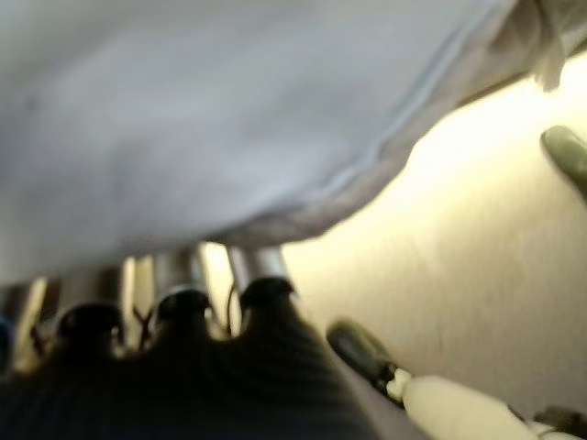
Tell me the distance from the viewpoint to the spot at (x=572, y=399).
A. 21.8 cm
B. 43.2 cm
B.
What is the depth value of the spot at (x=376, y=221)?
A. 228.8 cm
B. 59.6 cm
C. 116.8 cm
B.
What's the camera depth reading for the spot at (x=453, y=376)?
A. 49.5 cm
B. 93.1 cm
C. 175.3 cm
A.
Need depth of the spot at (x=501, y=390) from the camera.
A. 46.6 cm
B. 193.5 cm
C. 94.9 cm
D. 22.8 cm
A.
